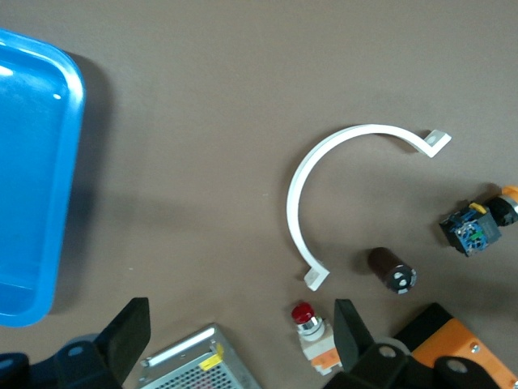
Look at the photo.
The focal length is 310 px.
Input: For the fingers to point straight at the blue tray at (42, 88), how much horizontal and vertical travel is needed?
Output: Left by 18.9 centimeters, then up by 15.0 centimeters
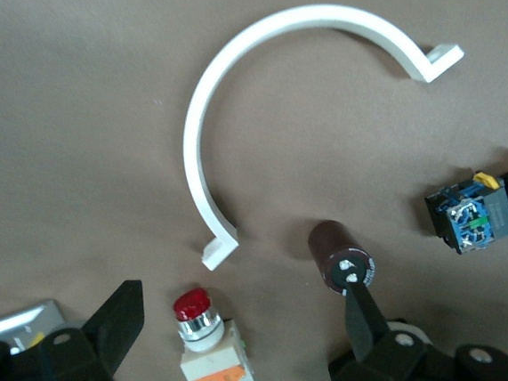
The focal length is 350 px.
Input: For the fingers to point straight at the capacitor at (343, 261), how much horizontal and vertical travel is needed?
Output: Right by 5.4 centimeters, then up by 0.8 centimeters
